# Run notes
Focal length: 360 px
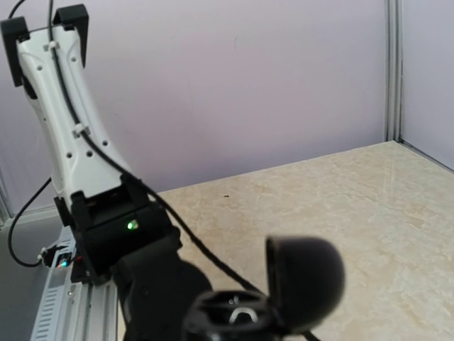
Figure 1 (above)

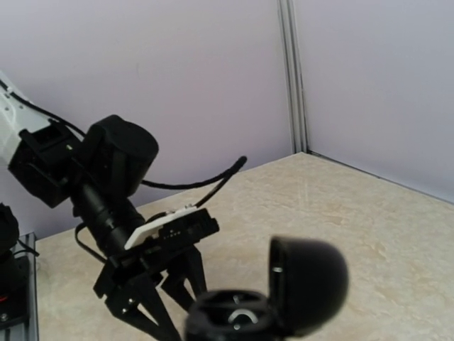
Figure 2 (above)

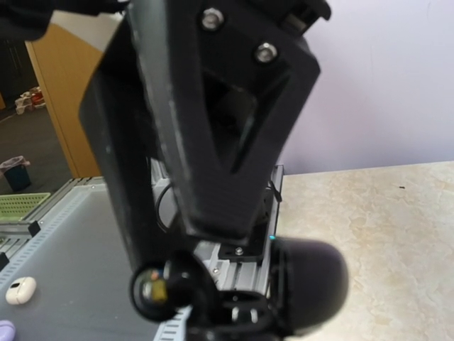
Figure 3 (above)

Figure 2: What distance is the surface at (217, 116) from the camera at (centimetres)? Approximately 89.9cm.
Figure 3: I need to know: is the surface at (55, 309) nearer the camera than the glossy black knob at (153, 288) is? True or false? False.
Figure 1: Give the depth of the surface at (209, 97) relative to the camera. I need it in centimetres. Approximately 80.8cm.
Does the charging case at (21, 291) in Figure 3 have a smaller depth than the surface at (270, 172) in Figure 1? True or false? True.
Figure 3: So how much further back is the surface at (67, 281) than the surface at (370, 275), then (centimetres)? Approximately 11.5cm.
